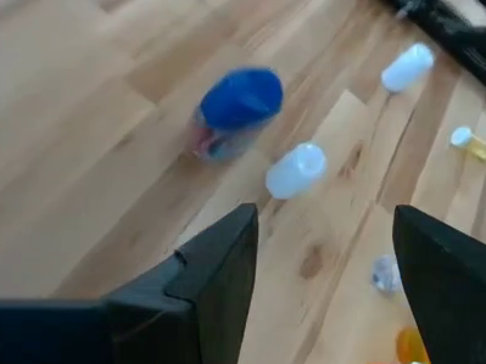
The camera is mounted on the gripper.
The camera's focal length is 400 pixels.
As viewed by the camera, the blue bottle at column 241, row 102 sits, relative to the gripper fingers, on the left.
The answer for where the blue bottle at column 241, row 102 is vertically in the image relative to the small white bottle at column 299, row 169 is up.
